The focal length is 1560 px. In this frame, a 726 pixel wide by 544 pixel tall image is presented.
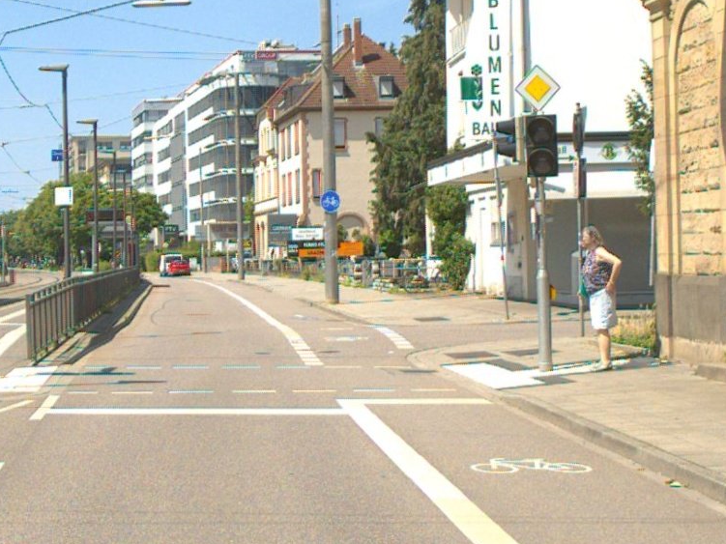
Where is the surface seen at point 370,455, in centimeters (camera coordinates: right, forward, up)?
(5, 1257, -140)

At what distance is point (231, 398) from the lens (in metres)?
17.3

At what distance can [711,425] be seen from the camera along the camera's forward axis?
13.5 metres

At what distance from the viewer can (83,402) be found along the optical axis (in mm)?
16884

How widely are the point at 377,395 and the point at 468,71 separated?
2526cm

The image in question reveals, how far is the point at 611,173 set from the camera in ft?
109

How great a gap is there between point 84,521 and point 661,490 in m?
4.04

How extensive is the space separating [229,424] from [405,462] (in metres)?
2.85

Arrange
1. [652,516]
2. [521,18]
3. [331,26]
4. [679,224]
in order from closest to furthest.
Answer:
[652,516]
[679,224]
[521,18]
[331,26]

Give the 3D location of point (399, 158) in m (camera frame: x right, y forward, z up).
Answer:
(1.64, 70.67, 4.86)

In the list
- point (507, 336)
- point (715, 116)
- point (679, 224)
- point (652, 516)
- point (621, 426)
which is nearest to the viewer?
point (652, 516)

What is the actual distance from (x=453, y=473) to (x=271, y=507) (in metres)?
2.13

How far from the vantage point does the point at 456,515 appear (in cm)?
971

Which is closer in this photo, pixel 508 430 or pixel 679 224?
pixel 508 430

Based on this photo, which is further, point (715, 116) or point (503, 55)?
point (503, 55)

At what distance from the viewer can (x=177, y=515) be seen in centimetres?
952

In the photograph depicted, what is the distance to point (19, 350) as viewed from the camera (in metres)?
24.4

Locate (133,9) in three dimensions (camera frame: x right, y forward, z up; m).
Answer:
(-6.69, 45.09, 7.33)

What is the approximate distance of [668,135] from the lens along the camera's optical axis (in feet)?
65.1

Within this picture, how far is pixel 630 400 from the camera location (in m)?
15.9

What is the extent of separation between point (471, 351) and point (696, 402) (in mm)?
9344

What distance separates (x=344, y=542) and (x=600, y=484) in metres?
3.04

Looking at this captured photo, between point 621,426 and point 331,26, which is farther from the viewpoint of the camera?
point 331,26
